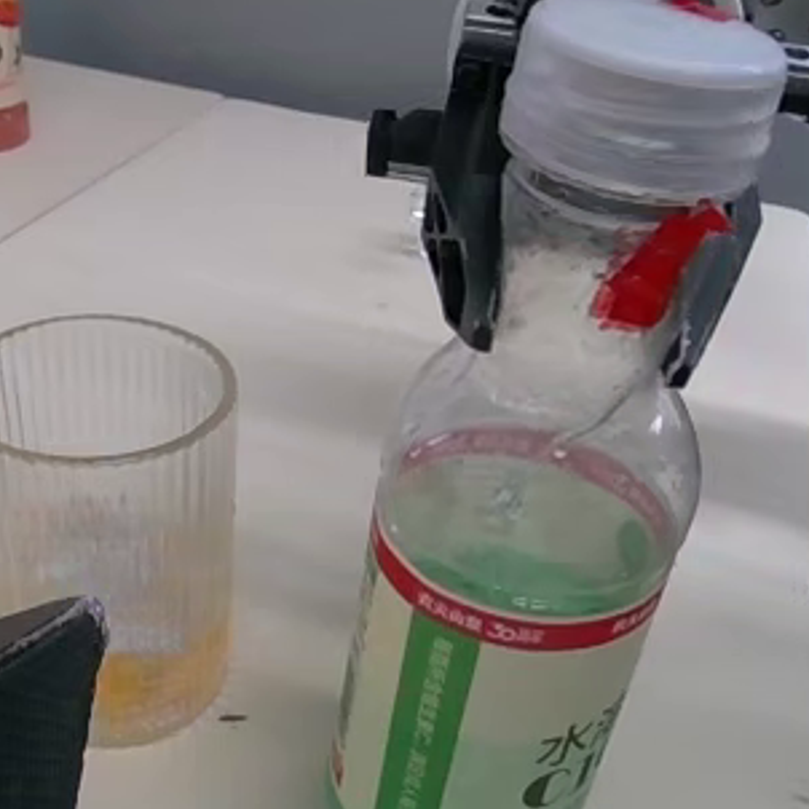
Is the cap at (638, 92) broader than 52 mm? nope
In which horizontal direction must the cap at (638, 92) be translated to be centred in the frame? left
